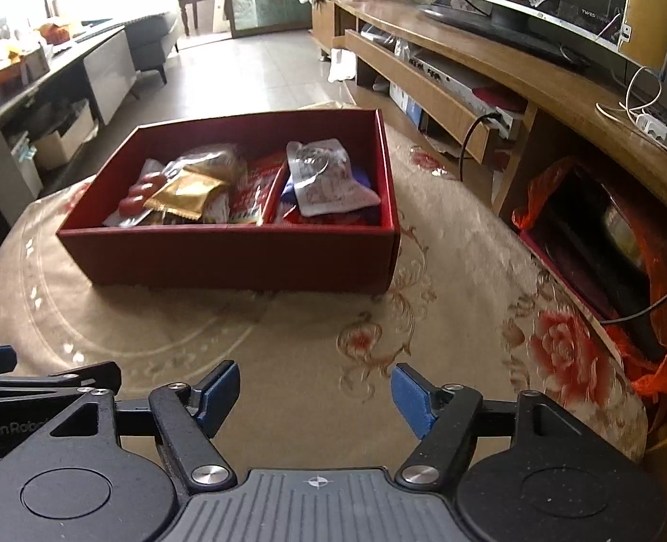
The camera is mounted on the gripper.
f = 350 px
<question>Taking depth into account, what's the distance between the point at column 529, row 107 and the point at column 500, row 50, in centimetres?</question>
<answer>17.3 centimetres</answer>
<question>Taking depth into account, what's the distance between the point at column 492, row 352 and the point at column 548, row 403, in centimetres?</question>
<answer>17.8 centimetres</answer>
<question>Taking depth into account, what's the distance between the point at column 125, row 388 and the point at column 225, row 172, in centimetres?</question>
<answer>21.0 centimetres</answer>
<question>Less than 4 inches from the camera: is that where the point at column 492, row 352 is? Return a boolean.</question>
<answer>false</answer>
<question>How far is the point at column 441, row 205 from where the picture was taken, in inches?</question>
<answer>13.4 inches</answer>
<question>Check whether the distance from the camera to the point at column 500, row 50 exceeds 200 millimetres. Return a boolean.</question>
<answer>true</answer>
